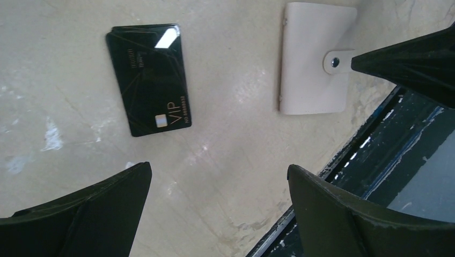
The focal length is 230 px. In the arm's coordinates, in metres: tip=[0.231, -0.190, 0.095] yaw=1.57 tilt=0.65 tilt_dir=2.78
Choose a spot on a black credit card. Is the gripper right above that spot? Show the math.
Black credit card: pixel (144, 45)
Going straight down, the gripper lands at: (199, 134)
Error right in the image ~ -0.045 m
Error up in the image ~ 0.081 m
Image right, in the arm's axes = (cos(yaw), sin(yaw)) = (cos(1.57), sin(1.57)) = (0.001, 1.000)
Image up, in the arm's axes = (-sin(yaw), cos(yaw)) = (-1.000, 0.001)
Move = error right * image right + error up * image up = -0.045 * (0.001, 1.000) + 0.081 * (-1.000, 0.001) = (-0.081, -0.045) m
Target = tip + move = (0.231, -0.190) + (-0.081, -0.045) = (0.150, -0.235) m
Length of the move = sqrt((-0.081)**2 + (-0.045)**2) = 0.093 m
Lined up (within 0.02 m)? 0.093 >= 0.02, so no
